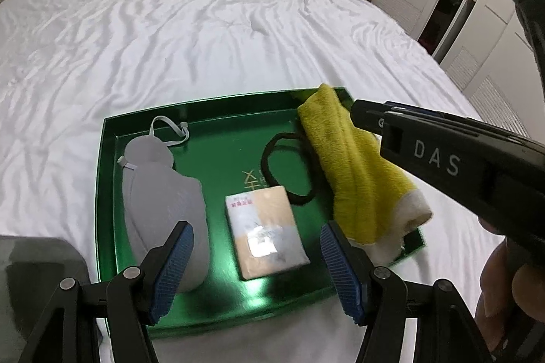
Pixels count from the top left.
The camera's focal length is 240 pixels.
Is the tan tissue pack wider than what fits between fingers that open to 0.12 m? -> No.
From the grey eye mask near (x=165, y=202), in which camera directions and by how much does the tan tissue pack near (x=267, y=231) lie? Left/right, up/down, forward/back please. [metres] -> Right: 0.078 m, down: 0.026 m and forward: 0.020 m.
The yellow towel near (x=354, y=171) stays put; if you carried the green tray near (x=223, y=137) there, would you move it right or left across the image? -> Right.
in the photo, does the tan tissue pack have to go down or up to get to the green tray near (x=223, y=137)? -> Up.
Does moving the grey eye mask to where the green tray near (x=223, y=137) is mean moving it farther from the camera or closer to the camera? -> Farther.
